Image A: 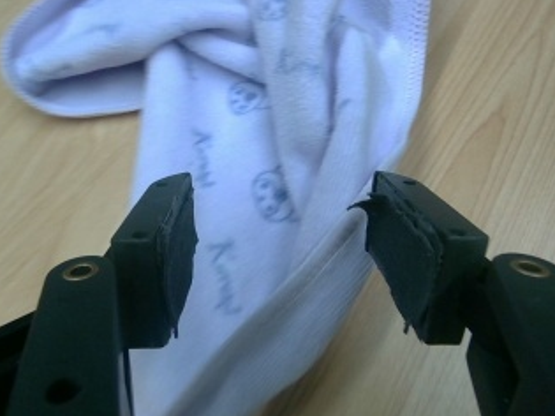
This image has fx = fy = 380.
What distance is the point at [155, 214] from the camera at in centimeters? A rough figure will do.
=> about 8cm
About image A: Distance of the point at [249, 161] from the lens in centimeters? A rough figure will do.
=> about 16cm
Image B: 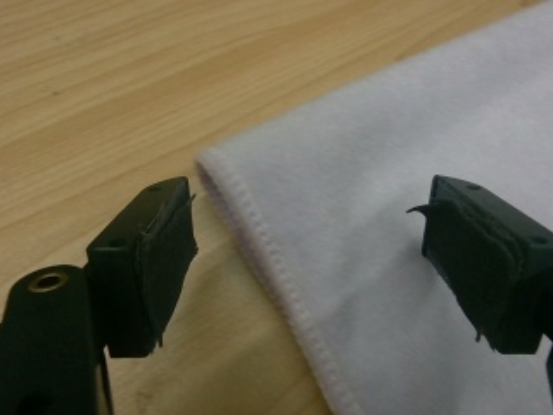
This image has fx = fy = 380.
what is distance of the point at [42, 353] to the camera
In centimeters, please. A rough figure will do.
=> about 5cm
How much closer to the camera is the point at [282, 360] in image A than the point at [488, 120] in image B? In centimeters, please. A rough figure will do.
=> 4cm
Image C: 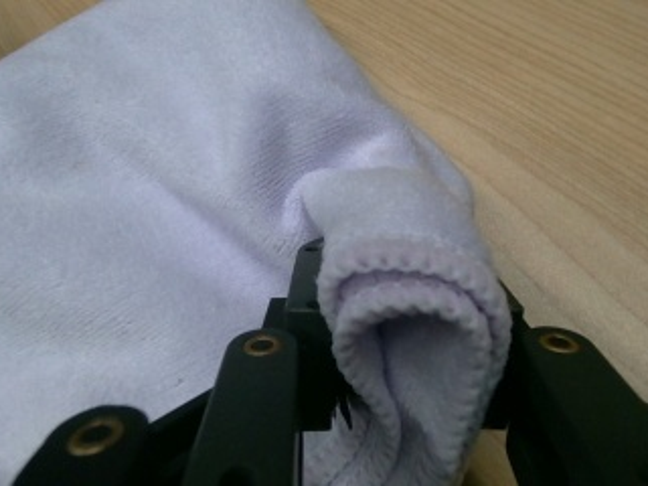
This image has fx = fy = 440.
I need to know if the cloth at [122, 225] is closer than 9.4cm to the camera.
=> nope
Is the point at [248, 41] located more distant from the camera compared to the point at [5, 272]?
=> yep
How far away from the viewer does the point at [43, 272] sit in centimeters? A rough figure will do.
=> about 12cm
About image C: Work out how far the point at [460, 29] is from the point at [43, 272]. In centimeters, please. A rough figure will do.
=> about 16cm
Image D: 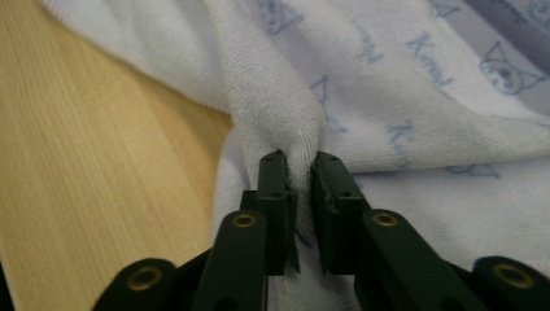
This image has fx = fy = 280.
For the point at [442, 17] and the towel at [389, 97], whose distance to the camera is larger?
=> the point at [442, 17]
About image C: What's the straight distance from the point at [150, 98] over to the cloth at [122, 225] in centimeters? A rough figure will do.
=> about 5cm
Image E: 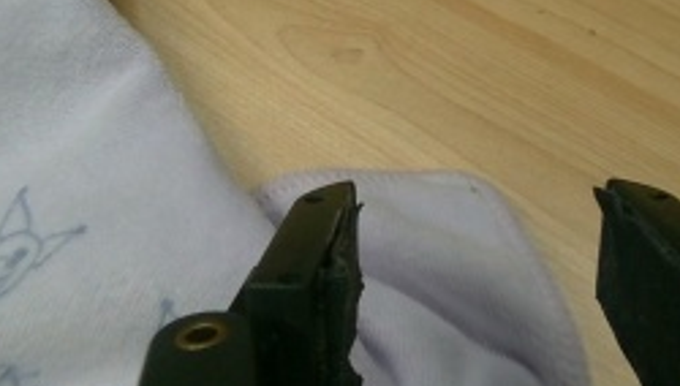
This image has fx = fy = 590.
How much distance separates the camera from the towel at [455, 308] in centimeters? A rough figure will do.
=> about 14cm
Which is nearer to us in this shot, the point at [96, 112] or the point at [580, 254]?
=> the point at [580, 254]
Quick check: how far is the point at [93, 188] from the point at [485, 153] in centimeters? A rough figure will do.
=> about 11cm
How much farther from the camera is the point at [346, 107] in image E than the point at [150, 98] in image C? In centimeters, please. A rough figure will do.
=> 3cm
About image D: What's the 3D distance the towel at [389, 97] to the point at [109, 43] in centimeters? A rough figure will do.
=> about 15cm
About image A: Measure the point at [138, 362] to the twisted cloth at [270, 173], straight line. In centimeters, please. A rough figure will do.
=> about 8cm
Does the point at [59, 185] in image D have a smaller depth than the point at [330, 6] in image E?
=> yep
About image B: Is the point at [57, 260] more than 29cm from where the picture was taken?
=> nope
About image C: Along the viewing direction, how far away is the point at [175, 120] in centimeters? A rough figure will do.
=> about 14cm
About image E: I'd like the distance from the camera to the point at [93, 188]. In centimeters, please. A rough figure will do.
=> about 17cm
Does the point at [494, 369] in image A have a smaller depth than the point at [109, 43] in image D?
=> yep
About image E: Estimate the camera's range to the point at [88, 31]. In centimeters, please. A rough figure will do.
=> about 18cm
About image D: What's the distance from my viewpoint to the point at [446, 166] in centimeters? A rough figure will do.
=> about 13cm
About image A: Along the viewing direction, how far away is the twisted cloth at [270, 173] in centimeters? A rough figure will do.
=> about 16cm
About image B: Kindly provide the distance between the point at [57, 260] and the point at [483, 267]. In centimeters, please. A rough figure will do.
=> about 12cm
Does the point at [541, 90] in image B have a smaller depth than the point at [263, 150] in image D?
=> nope
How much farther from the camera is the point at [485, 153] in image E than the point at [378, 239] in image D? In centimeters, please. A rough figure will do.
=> 10cm
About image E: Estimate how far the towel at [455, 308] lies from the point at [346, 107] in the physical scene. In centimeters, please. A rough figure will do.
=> about 7cm
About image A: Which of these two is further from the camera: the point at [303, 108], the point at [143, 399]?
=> the point at [303, 108]
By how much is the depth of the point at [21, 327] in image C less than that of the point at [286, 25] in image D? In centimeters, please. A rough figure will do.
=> 3cm
